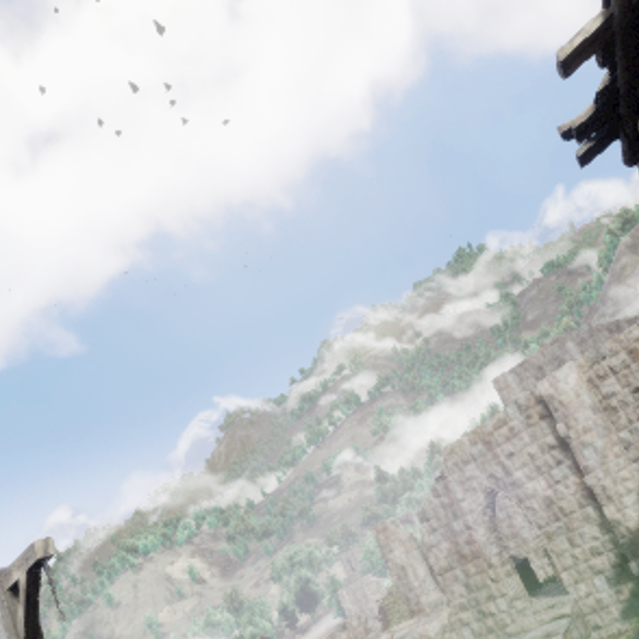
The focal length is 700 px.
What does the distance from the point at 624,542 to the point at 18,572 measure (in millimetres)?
15586

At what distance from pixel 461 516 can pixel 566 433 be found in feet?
17.2

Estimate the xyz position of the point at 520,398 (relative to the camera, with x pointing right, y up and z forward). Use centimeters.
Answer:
(625, -251, 2056)

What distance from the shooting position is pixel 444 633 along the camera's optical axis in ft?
74.2

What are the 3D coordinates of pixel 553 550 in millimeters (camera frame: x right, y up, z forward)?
(7163, -7108, 19704)

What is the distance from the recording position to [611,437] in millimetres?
17971

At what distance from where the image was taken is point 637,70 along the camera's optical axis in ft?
31.1

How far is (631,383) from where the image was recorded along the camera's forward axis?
703 inches

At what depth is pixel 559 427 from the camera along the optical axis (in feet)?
62.7

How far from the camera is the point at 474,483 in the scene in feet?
71.8

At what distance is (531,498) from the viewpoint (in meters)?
20.3

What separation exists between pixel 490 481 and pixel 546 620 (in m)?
4.59

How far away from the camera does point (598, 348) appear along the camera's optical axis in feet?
61.0

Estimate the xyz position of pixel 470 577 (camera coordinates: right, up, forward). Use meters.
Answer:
(5.13, -8.74, 22.05)

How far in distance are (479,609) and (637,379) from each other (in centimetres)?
967

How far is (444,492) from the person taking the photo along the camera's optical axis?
75.0 feet
